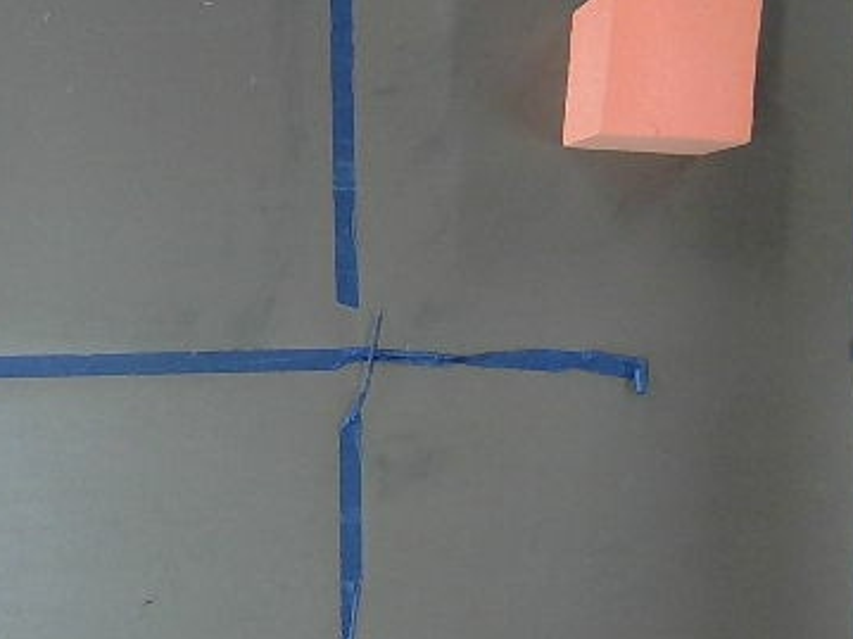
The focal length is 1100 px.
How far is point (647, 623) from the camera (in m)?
0.506
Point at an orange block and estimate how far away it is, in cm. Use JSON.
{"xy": [664, 53], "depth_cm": 43.0}
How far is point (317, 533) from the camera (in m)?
0.502
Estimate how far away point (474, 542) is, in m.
0.503
